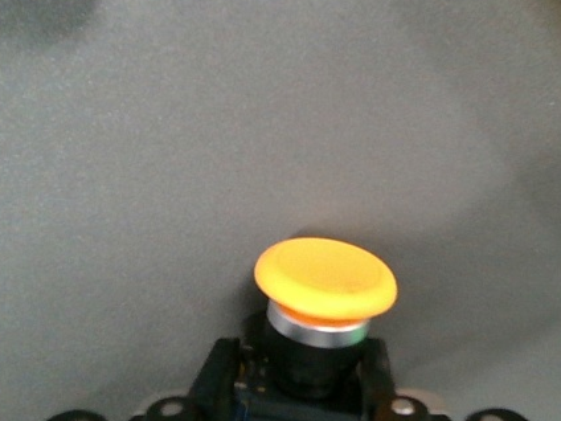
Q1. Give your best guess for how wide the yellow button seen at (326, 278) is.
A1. Around 0.039 m.

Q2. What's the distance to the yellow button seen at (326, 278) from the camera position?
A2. Around 0.136 m.

